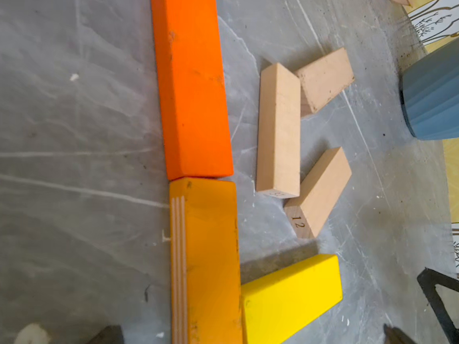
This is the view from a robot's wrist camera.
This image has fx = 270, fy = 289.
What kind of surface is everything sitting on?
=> A grey, marble-look surface with white veins.
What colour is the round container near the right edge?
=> It's a greyish blue.
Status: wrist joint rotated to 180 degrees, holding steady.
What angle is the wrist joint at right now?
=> 180 degrees.
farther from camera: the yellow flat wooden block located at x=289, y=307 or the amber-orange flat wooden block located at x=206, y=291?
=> The yellow flat wooden block
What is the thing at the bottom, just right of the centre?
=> A yellow block.
